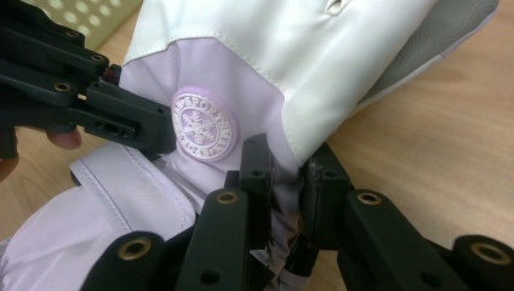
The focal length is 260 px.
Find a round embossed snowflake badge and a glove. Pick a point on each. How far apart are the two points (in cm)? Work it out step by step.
Round embossed snowflake badge: at (204, 125), depth ≈ 9.8 cm
Glove: at (267, 67), depth ≈ 8.7 cm
Offset across the image ≈ 2.9 cm
Depth offset = 9.8 - 8.7 = 1.1 cm
Total distance = √(offset across the image² + depth offset²) = √(2.9² + 1.1²) = 3.1 cm
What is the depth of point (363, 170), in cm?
14.9
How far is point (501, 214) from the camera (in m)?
0.124
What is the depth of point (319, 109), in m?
0.083
